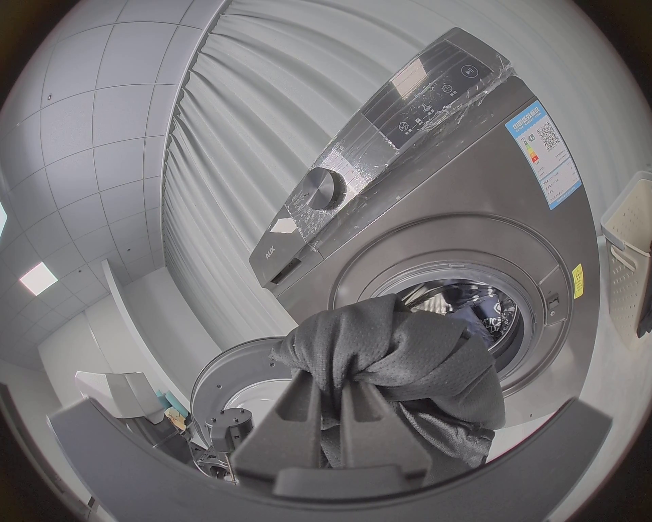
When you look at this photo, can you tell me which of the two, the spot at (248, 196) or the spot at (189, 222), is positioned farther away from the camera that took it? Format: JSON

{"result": "spot at (189, 222)"}

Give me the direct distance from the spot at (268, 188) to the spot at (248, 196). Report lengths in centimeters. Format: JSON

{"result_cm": 19}

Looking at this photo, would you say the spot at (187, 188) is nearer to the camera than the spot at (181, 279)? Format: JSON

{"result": true}

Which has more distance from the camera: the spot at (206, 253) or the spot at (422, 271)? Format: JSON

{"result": "spot at (206, 253)"}

